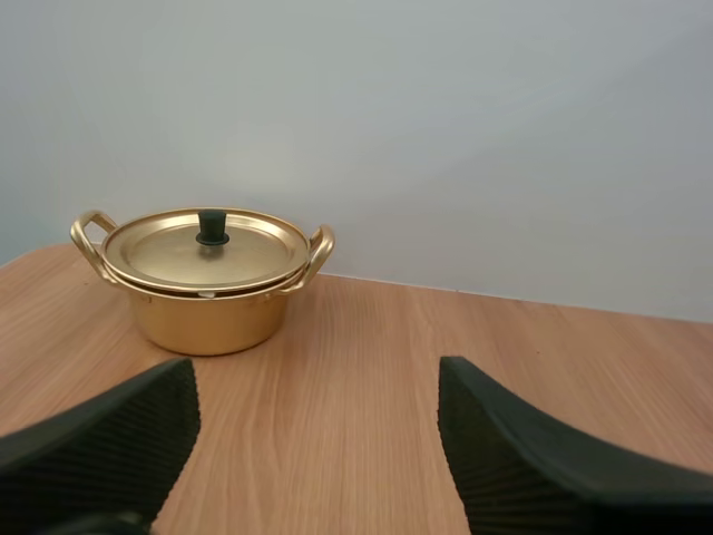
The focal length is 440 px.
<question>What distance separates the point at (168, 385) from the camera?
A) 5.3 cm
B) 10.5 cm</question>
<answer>B)</answer>
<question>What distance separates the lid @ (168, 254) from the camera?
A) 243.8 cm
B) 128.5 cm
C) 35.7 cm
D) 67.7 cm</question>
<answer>C)</answer>
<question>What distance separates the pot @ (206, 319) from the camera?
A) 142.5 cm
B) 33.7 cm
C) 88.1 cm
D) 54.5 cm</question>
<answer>B)</answer>
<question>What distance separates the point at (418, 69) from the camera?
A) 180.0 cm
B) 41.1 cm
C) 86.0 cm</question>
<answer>B)</answer>
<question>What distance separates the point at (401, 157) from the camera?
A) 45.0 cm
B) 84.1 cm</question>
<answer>A)</answer>
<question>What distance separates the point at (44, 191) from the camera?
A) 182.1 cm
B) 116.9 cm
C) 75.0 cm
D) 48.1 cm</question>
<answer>D)</answer>
